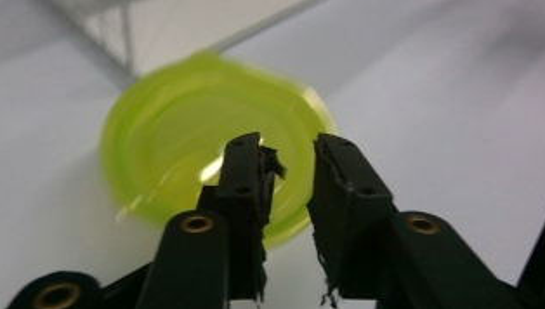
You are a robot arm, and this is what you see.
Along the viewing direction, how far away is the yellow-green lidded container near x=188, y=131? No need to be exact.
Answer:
0.18 meters
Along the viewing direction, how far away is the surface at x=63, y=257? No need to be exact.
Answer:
0.18 meters
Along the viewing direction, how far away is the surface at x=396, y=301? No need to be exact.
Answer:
0.07 meters
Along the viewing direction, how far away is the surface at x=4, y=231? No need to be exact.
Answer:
0.18 meters
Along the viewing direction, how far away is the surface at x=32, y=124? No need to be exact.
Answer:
0.22 meters
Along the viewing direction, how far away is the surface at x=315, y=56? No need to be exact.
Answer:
0.32 meters
